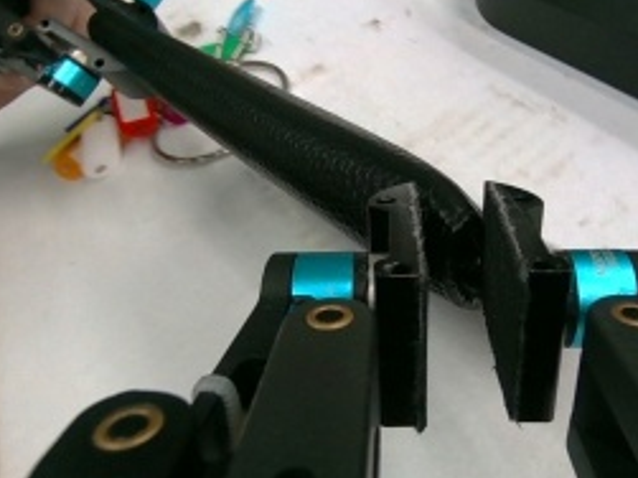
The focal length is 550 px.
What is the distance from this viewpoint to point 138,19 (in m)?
0.23

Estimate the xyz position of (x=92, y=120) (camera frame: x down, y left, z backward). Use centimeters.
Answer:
(-6.9, 13.0, -34.9)

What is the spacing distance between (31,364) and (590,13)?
1.030 ft

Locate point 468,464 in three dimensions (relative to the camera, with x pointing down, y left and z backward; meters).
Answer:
(0.066, -0.044, -0.154)

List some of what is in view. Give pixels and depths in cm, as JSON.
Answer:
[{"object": "long black leather-like pouch", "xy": [273, 136], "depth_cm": 16.3}]

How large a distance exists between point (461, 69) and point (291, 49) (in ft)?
0.40

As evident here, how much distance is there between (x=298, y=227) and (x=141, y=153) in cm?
13.5

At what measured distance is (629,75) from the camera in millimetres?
218

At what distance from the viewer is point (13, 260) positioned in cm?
31.0

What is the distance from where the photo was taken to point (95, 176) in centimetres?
33.5

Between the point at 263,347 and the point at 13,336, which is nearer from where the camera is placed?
the point at 263,347

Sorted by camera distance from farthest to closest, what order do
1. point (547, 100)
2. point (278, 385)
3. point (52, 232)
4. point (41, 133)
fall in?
point (41, 133), point (52, 232), point (547, 100), point (278, 385)

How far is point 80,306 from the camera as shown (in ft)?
0.88

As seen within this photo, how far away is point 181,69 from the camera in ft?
0.64

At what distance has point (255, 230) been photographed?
0.26 metres

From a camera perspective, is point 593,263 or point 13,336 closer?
point 593,263

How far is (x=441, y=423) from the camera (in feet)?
0.54

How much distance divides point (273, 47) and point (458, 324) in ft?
0.82
